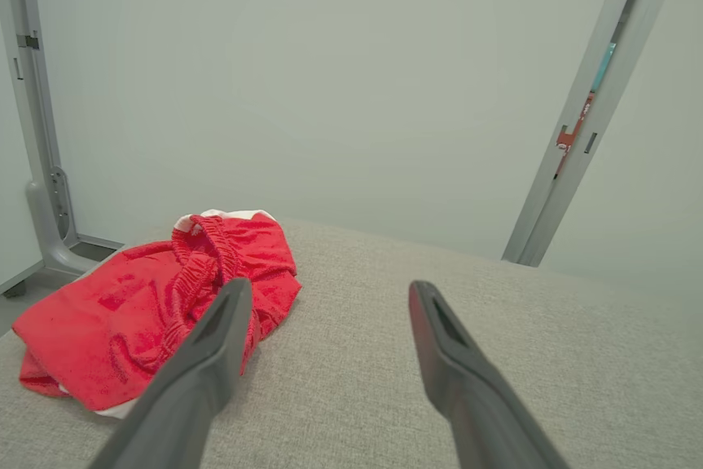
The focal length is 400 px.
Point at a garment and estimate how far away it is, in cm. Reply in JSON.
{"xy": [101, 332], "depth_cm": 24.2}
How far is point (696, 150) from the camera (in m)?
0.632
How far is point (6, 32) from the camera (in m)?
0.639
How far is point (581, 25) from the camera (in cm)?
58.5
